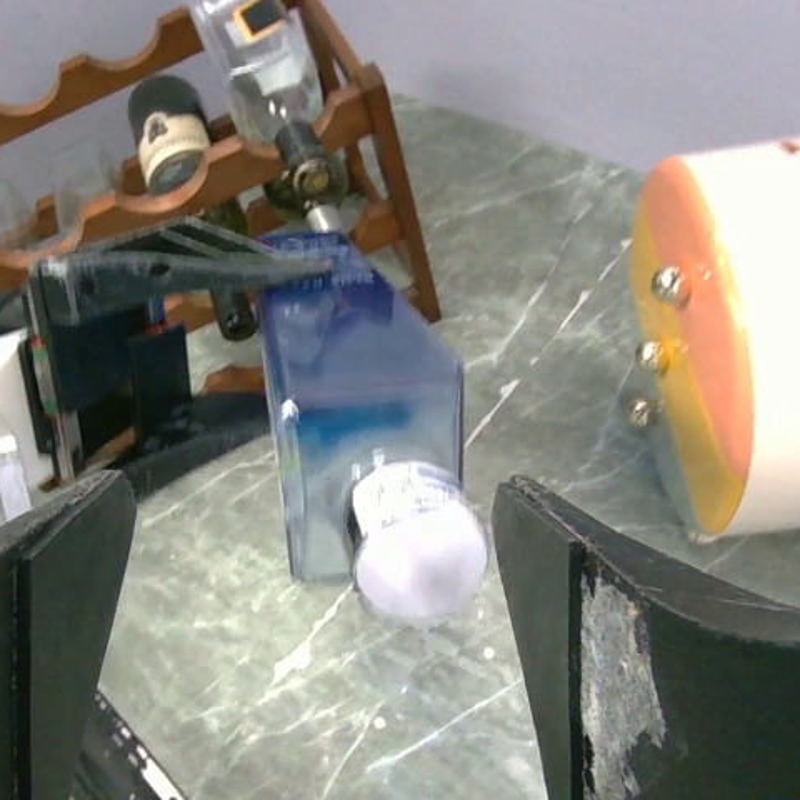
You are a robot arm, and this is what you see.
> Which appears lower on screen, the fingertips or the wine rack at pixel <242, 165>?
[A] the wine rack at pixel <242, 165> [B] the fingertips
B
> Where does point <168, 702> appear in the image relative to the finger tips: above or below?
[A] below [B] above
A
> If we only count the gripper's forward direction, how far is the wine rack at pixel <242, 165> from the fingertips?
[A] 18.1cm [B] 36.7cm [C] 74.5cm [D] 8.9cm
B
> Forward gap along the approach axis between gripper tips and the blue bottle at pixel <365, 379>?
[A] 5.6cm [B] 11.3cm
A
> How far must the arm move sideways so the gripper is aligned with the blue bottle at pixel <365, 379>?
Right: 1.3cm
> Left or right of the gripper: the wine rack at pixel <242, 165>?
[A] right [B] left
B
